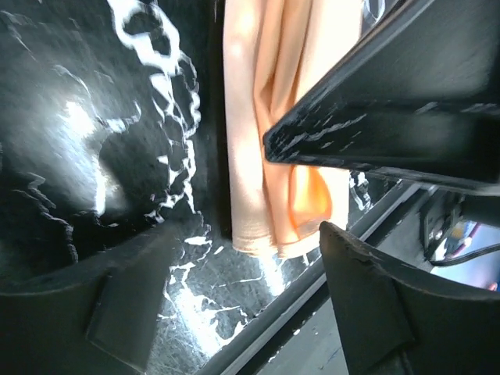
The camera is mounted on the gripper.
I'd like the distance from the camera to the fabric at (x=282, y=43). That's 0.154 m.
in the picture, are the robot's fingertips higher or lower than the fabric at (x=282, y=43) The robot's fingertips are lower in the picture.
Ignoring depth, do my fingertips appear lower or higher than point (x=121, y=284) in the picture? The fingertips are higher in the picture.
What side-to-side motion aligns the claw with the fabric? Estimate: 0.017 m to the right.
